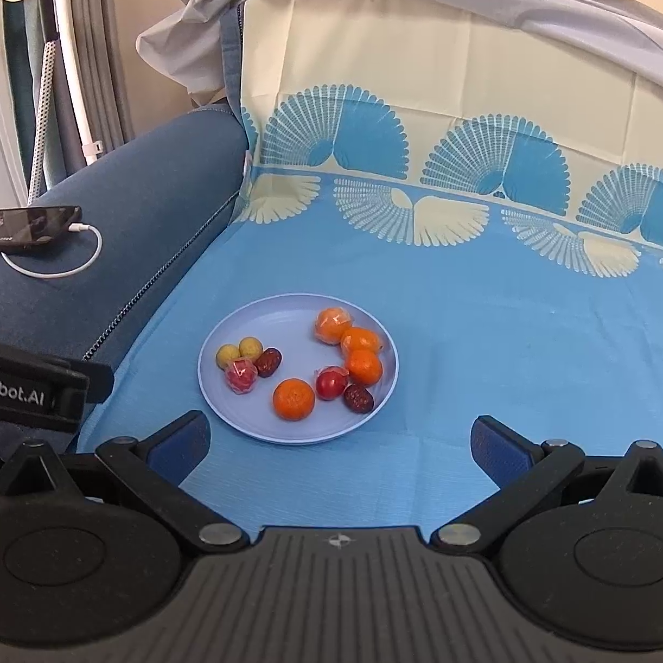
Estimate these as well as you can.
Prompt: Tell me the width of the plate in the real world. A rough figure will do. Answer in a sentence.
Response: To fit around the plate, the fingers should spread 198 millimetres.

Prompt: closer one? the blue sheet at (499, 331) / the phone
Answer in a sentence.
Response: For the blue sheet at (499, 331) versus the phone, closer to the camera is the phone.

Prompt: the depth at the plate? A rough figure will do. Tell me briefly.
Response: The depth of the plate is 458 millimetres.

